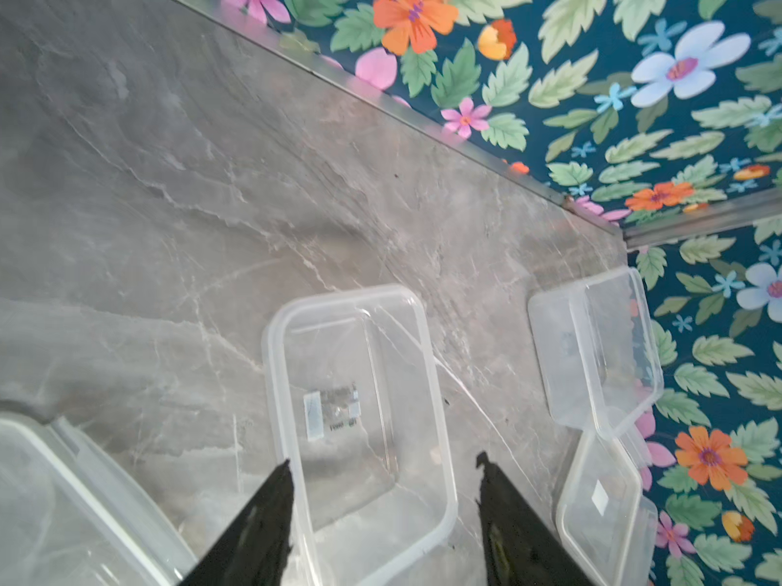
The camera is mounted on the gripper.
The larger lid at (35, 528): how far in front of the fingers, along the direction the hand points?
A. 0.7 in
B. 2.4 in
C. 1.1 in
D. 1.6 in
D
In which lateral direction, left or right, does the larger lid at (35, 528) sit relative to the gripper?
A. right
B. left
B
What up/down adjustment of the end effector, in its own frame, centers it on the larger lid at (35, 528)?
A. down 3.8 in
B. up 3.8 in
A
